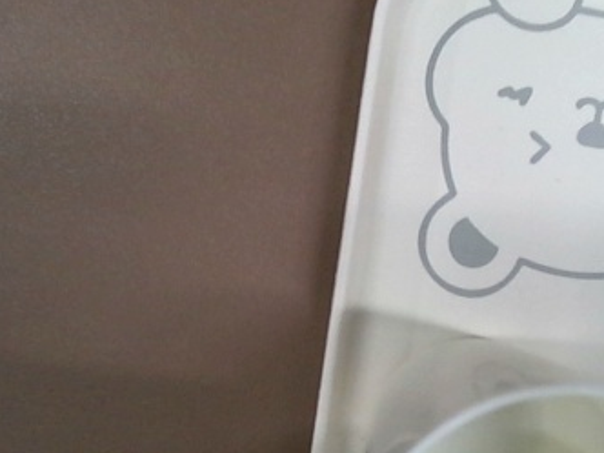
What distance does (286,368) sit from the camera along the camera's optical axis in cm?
20.6

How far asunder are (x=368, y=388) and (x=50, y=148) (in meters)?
0.109

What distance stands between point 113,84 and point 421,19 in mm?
85

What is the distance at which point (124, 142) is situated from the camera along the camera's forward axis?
20.2cm

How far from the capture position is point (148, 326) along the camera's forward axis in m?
0.206

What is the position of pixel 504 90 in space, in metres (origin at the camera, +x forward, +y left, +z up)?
(0.198, -0.058, 0.039)

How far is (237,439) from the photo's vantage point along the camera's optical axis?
0.682ft

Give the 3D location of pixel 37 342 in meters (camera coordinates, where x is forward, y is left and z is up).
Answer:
(0.206, 0.072, -0.033)

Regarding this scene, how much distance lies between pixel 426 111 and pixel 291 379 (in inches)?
3.39

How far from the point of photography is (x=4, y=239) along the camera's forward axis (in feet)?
0.672

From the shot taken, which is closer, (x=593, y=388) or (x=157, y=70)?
(x=593, y=388)

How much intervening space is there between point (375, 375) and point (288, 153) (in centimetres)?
6.8

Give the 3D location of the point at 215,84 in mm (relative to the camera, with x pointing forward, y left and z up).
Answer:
(201, 23, 39)

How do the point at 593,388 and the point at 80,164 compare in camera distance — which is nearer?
the point at 593,388

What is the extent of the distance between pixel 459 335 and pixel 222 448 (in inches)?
3.01

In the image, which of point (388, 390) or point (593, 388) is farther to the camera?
point (388, 390)

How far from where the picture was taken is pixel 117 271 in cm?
20.5

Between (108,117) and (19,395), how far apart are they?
0.081 m

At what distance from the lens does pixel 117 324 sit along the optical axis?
0.676ft

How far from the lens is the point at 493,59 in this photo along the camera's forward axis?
197 mm

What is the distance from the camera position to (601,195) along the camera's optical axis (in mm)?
200
